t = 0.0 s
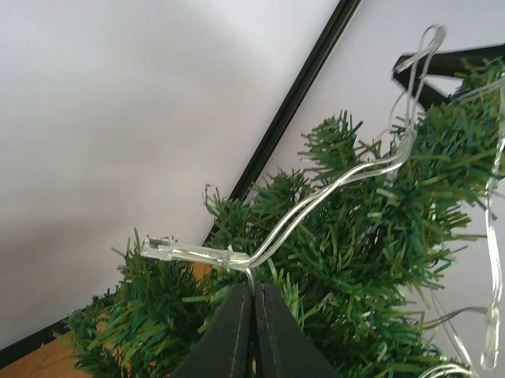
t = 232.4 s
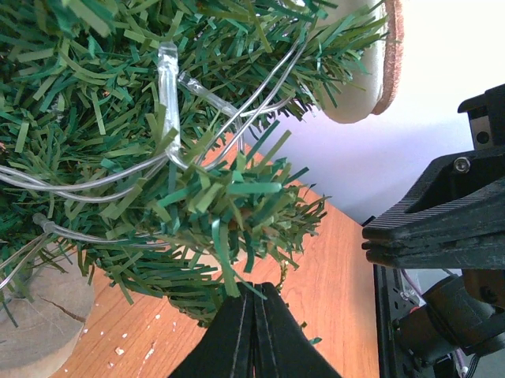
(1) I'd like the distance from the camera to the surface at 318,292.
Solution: Estimated at 44.0 cm.
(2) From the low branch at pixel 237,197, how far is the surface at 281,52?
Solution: Approximately 6.8 cm.
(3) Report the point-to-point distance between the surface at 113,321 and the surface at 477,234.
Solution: Somewhere around 28.1 cm.
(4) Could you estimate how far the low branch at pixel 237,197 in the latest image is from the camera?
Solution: It's roughly 6.4 cm from the lens.
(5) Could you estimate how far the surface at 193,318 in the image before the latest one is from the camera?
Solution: It's 16.4 cm away.
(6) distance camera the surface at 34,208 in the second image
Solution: It's about 13.3 cm away.
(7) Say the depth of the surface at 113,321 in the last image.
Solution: Its depth is about 27.1 cm.
